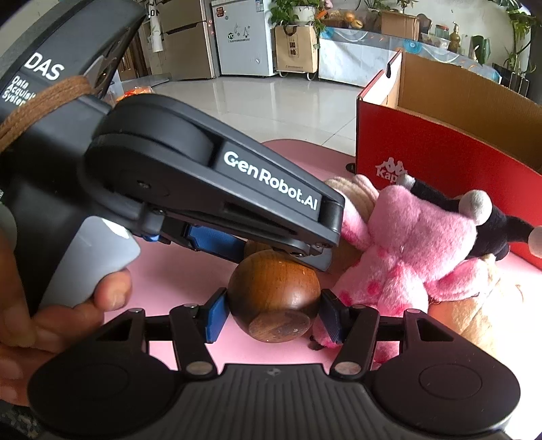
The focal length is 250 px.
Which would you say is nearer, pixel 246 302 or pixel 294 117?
pixel 246 302

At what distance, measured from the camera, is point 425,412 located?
3.7cm

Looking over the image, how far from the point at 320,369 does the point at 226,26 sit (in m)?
2.143

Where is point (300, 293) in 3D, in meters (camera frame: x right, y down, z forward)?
(0.013, 0.027, 0.113)

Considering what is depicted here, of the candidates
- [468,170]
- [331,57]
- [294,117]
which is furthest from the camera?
[331,57]

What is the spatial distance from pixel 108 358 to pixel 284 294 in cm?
7.7

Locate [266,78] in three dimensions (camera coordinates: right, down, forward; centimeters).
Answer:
(-5.1, -115.1, 160.2)

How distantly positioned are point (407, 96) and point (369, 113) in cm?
23.6

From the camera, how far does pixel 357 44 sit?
1181 mm

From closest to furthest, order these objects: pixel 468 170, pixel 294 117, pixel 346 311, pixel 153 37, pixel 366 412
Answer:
pixel 366 412, pixel 346 311, pixel 468 170, pixel 294 117, pixel 153 37

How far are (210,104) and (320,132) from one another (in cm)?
74.8

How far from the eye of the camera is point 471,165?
16.3 centimetres

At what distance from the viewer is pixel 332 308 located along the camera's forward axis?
0.105 metres

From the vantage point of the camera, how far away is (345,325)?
0.093 meters

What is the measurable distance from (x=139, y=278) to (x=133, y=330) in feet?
0.665

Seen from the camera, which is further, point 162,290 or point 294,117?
point 294,117

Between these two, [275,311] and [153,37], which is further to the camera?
[153,37]

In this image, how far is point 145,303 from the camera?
22.6cm

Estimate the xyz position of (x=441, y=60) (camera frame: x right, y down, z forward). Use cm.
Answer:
(96.4, -99.9, 93.3)

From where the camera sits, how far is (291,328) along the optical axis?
12.2 centimetres

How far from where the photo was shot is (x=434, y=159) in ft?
0.619

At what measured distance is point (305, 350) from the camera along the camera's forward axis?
18.8cm

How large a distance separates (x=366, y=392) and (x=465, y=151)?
0.208m
